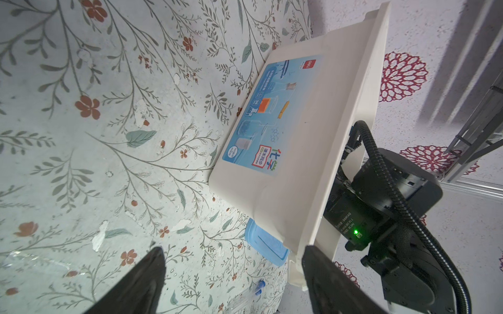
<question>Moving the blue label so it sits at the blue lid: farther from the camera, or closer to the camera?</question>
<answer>farther</answer>
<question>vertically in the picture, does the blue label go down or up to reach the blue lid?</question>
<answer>down</answer>
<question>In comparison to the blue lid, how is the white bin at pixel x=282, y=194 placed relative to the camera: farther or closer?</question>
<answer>closer</answer>
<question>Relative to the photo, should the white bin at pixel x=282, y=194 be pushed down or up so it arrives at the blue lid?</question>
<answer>down</answer>
